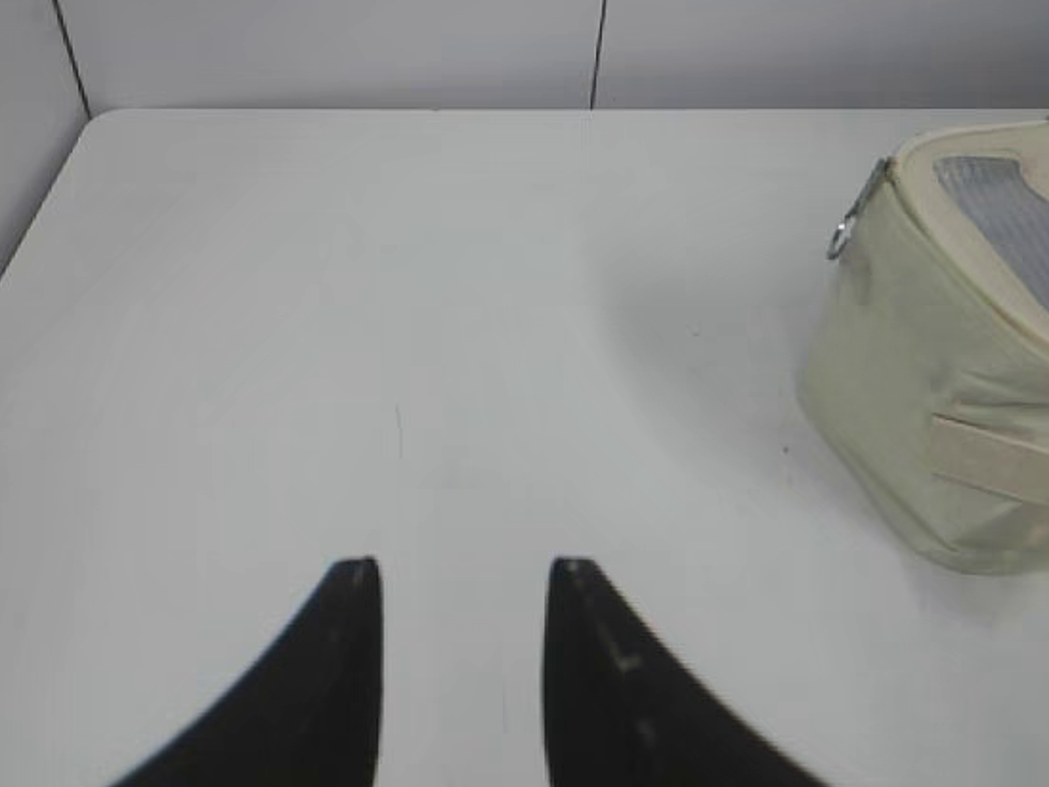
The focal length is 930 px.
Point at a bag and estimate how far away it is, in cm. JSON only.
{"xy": [939, 398], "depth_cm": 35.8}
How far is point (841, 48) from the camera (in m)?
0.668
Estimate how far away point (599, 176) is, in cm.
62.9
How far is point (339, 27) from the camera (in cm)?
64.5
